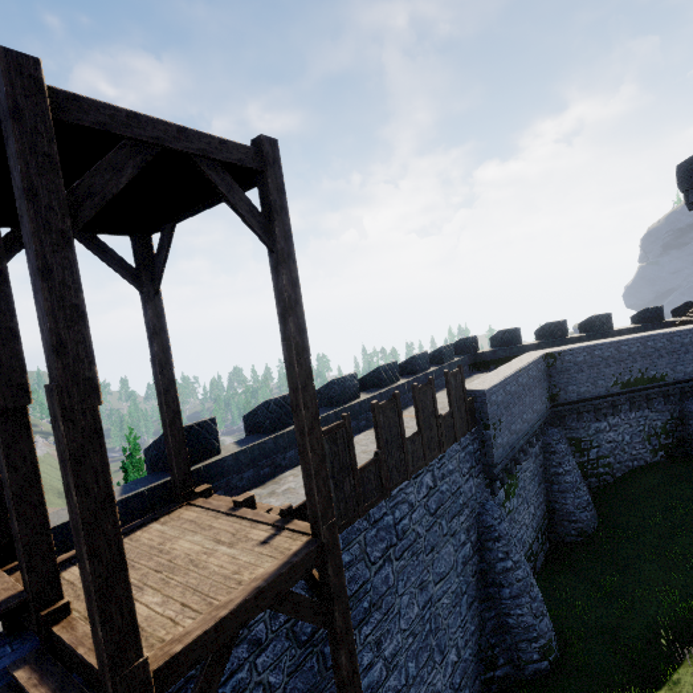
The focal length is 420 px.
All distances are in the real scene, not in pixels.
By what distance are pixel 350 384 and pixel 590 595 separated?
12.1 meters

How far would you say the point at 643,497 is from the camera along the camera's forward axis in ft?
63.4

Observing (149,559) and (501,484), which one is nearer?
(149,559)

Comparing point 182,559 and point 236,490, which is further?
point 236,490

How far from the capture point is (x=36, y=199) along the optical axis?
12.8ft

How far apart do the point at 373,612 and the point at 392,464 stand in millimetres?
3091

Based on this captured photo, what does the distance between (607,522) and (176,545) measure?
19629mm

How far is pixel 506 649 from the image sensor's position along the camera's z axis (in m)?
13.2

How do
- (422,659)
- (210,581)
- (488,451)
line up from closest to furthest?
(210,581) → (422,659) → (488,451)

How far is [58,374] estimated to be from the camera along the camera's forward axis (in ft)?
12.9

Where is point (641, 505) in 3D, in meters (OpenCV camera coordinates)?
(13.53, 7.28, 18.98)

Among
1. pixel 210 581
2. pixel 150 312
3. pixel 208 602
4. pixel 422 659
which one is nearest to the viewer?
pixel 208 602

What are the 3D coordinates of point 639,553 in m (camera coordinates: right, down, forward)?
(11.85, 8.36, 16.80)

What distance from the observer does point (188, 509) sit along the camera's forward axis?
8613 millimetres

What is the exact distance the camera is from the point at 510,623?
1316 cm

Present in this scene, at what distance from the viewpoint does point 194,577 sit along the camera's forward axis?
6097mm

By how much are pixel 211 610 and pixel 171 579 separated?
1.26 m

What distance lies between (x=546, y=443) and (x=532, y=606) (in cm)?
847

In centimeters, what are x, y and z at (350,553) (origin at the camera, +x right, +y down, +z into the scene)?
(10, 422, 871)

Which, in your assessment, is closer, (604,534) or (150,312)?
(150,312)

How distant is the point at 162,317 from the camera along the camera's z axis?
880cm

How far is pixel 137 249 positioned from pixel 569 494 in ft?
66.0

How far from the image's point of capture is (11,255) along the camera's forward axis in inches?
277
